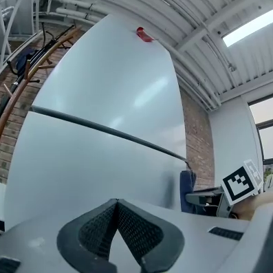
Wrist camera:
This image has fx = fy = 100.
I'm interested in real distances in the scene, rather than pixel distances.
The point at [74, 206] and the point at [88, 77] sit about 298 mm from each other.
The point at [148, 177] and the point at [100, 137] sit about 161 mm from each other.
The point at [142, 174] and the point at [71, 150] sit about 174 mm from each other.
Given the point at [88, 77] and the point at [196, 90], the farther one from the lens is the point at [196, 90].
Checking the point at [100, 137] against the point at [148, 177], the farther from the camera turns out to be the point at [148, 177].
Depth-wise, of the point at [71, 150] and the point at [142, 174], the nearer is the point at [71, 150].
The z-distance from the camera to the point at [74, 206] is 142 mm.
